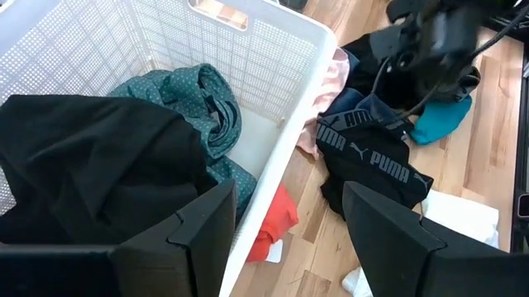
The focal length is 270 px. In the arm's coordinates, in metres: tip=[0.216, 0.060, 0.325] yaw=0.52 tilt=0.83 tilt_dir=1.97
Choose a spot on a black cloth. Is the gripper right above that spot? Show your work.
Black cloth: at (92, 166)
Going straight down, the gripper lands at: (245, 261)
Error right in the image ≈ -0.149 m
Error up in the image ≈ 0.062 m
Image right, in the arm's axes = (cos(yaw), sin(yaw)) = (cos(0.52), sin(0.52)) = (0.868, 0.497)
Image up, in the arm's axes = (-sin(yaw), cos(yaw)) = (-0.497, 0.868)
Move = error right × image right + error up × image up = -0.149 × (0.868, 0.497) + 0.062 × (-0.497, 0.868) = (-0.160, -0.020) m
Target = tip + move = (0.216, 0.060) + (-0.160, -0.020) = (0.056, 0.040) m
Length of the move = √((-0.160)² + (-0.020)²) = 0.161 m
Lined up (within 0.02 m)? 0.161 ≥ 0.02, so no
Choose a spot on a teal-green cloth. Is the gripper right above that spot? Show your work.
Teal-green cloth: at (194, 102)
Going straight down, the gripper lands at: (245, 261)
Error right in the image ≈ -0.091 m
Error up in the image ≈ 0.223 m
Image right, in the arm's axes = (cos(yaw), sin(yaw)) = (cos(0.52), sin(0.52)) = (0.868, 0.497)
Image up, in the arm's axes = (-sin(yaw), cos(yaw)) = (-0.497, 0.868)
Move = error right × image right + error up × image up = -0.091 × (0.868, 0.497) + 0.223 × (-0.497, 0.868) = (-0.190, 0.148) m
Target = tip + move = (0.216, 0.060) + (-0.190, 0.148) = (0.026, 0.208) m
Length of the move = √((-0.190)² + 0.148²) = 0.241 m
Lined up (within 0.02 m)? 0.241 ≥ 0.02, so no
